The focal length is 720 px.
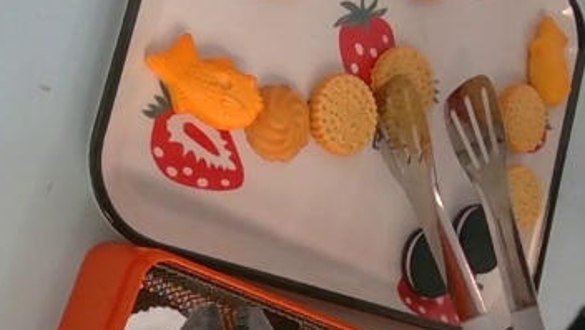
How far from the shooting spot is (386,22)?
0.454 m

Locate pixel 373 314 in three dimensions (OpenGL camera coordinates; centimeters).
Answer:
(4.8, -9.2, -43.4)

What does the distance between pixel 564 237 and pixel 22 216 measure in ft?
1.393

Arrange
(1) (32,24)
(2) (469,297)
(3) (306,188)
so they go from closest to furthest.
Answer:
(1) (32,24) < (3) (306,188) < (2) (469,297)

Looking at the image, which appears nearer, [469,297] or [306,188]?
[306,188]

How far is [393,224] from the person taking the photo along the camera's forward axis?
456 mm

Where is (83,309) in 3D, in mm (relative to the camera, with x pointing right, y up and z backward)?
(-93, -64, -308)

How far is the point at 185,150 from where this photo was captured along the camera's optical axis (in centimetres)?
36.6

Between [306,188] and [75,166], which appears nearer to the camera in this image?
[75,166]

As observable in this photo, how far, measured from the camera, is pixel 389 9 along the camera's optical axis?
0.457 metres

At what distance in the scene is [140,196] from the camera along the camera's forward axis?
1.147ft

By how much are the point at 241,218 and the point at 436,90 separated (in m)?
0.171

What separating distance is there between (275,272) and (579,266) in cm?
30.5

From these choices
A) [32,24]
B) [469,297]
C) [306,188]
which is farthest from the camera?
[469,297]

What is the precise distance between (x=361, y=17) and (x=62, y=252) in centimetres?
22.8

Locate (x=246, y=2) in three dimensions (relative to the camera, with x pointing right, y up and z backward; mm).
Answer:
(-26, 86, -392)

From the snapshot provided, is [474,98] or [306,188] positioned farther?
[474,98]

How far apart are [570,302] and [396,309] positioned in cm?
20.3

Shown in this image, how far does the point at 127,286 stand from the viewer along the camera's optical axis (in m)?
0.291

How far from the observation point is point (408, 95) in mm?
448

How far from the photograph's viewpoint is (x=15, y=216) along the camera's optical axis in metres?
0.314

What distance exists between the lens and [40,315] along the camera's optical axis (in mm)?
319

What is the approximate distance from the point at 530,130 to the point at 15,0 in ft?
1.187
